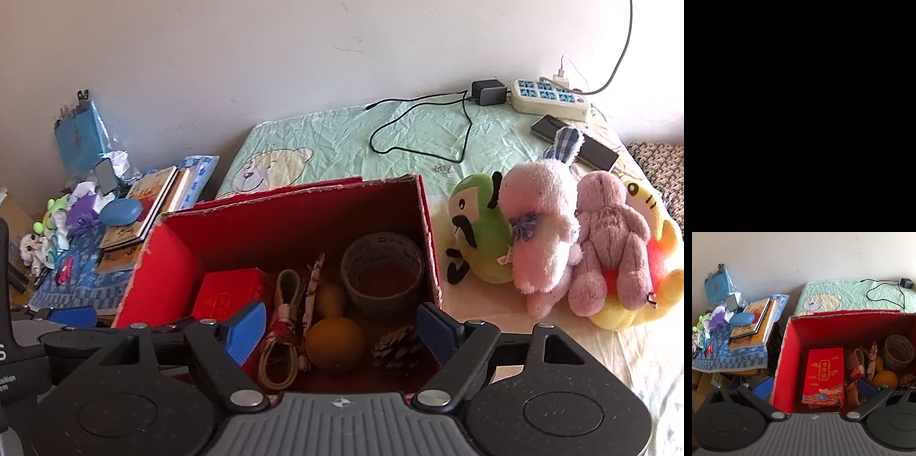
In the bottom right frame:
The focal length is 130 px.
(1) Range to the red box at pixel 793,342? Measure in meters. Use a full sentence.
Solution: The red box at pixel 793,342 has a depth from the camera of 0.270 meters.
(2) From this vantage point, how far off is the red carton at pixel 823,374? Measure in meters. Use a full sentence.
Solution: In this image, the depth of the red carton at pixel 823,374 is roughly 0.257 meters.
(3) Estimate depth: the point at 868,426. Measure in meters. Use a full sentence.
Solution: The range from the camera to the point at 868,426 is 0.045 meters.
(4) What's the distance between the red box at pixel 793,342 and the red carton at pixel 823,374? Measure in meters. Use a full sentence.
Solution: In the real scene, the red box at pixel 793,342 and the red carton at pixel 823,374 are separated by 0.092 meters, point to point.
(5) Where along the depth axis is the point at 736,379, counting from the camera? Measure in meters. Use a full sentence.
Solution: The z-distance from the camera to the point at 736,379 is 0.806 meters.
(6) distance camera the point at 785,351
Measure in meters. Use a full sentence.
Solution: The point at 785,351 sits 0.227 meters from the camera.
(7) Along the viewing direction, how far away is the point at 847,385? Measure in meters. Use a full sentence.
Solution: The point at 847,385 is at a depth of 0.252 meters.
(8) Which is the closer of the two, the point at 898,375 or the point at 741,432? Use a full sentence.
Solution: In this photo, of the point at 898,375 and the point at 741,432, the one closer to the camera is the point at 741,432.
